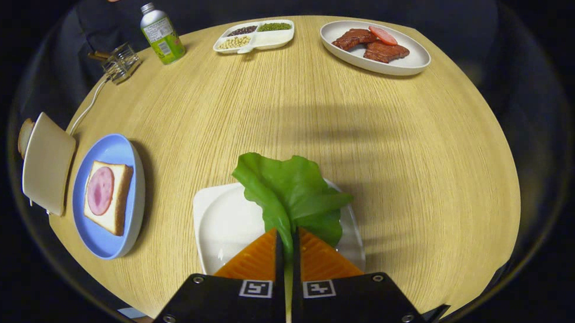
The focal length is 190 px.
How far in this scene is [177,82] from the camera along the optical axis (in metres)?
0.280

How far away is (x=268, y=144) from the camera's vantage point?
0.204 metres

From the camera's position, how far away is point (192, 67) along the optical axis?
29.3 cm

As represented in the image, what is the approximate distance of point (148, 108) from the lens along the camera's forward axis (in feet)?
0.860

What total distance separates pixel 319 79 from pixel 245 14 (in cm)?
46.6

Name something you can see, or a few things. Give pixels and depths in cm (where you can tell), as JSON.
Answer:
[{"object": "blue plate", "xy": [108, 153]}, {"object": "bread", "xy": [111, 199]}, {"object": "toaster", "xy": [46, 163]}, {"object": "leafy greens", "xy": [291, 192], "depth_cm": 15.1}, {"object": "white tray", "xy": [217, 222], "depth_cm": 16.5}]

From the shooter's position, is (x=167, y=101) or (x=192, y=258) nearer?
(x=192, y=258)

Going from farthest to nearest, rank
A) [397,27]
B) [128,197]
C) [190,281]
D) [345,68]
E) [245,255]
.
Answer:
[397,27] > [345,68] > [128,197] > [245,255] > [190,281]

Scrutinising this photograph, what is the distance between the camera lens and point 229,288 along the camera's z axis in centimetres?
6.5

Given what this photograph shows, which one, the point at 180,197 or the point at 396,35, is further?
the point at 396,35

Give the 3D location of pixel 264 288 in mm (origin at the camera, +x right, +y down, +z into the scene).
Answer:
(-10, 64, 67)

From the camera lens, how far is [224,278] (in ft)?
0.237

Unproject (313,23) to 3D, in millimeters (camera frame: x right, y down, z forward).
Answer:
(57, -350, 319)

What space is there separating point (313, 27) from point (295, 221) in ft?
1.355

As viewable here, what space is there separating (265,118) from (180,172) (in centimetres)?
12.4

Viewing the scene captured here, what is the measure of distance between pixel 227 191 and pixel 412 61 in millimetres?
351

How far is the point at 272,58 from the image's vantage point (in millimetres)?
268

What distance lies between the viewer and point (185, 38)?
384mm
